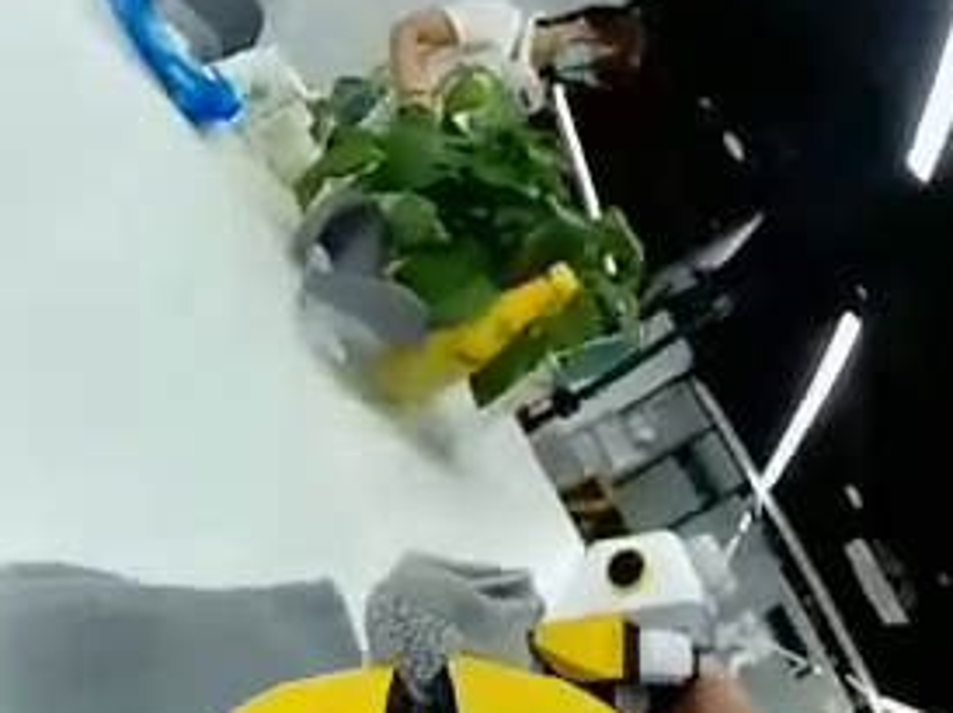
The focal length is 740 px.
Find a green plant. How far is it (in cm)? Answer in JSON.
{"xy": [467, 186], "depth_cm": 67.2}
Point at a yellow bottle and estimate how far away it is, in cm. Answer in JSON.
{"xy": [415, 370], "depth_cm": 67.2}
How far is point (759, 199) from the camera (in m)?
4.230
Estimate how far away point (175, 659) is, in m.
0.205
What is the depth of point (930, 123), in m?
2.127
